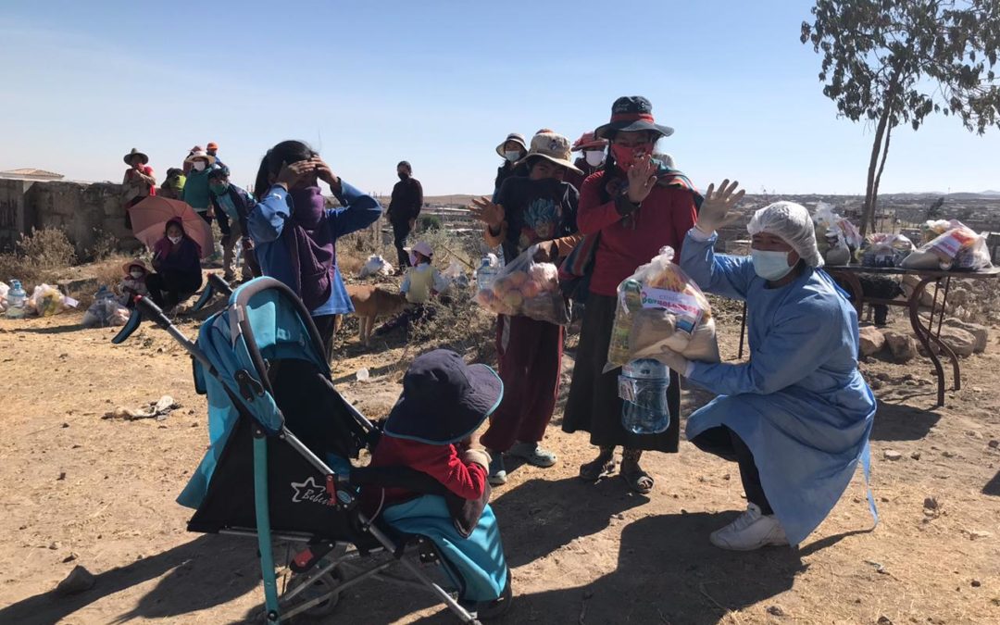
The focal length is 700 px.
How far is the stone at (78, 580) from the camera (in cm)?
300.2
